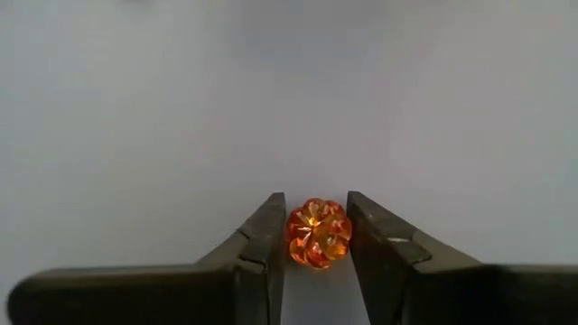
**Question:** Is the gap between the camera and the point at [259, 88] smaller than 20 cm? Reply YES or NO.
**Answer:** YES

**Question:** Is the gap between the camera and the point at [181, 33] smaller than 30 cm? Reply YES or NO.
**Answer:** YES

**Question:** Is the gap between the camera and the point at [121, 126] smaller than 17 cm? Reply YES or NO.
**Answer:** YES

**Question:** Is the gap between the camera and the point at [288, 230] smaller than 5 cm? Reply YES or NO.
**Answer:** NO

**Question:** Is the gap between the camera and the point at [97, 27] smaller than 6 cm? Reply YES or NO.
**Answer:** NO

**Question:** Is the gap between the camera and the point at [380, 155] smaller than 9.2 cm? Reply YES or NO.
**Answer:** NO

